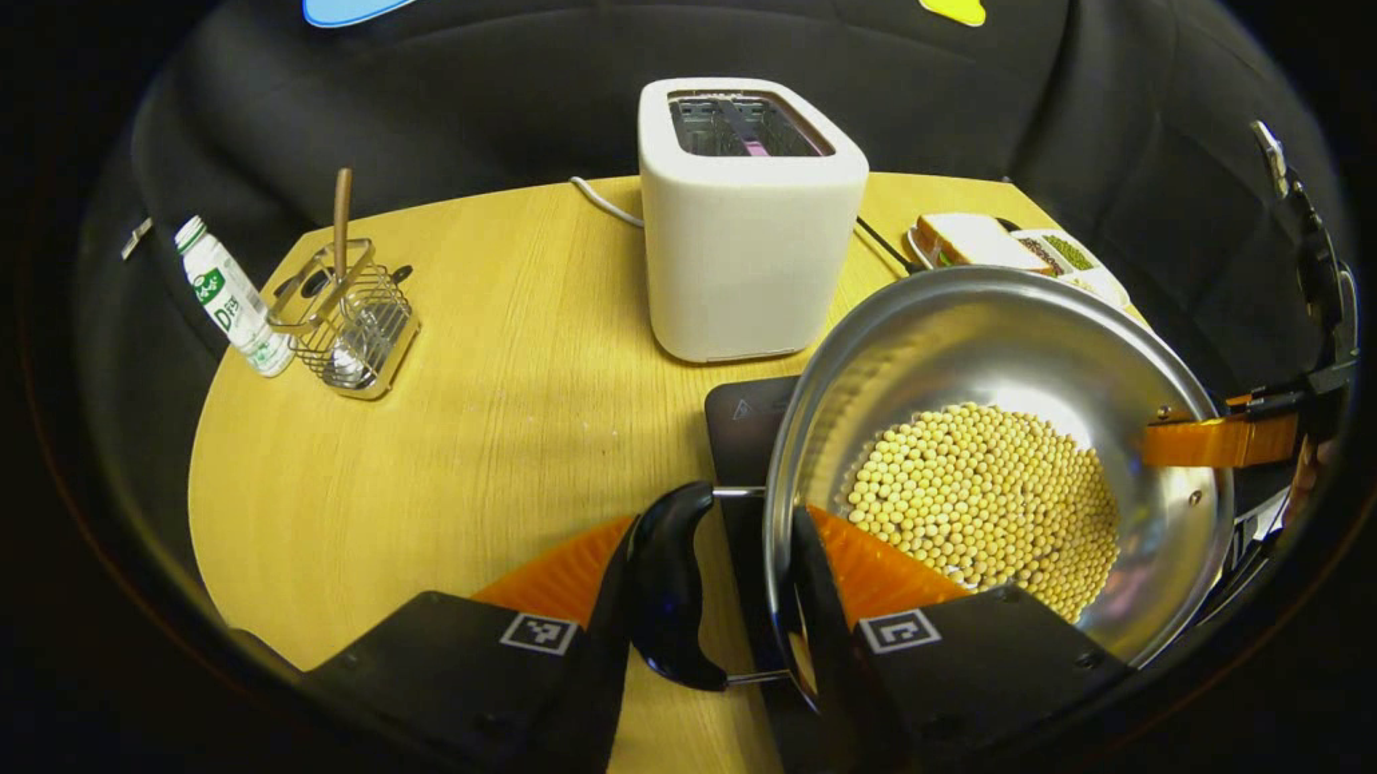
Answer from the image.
Imagine walking toward the camera from a point far beyond both objects along its line of sight. Which would you reach first, the white toaster or the black handle?

the white toaster

Pulled directly away from the camera, would the black handle lead the way ahead of the white toaster?

no

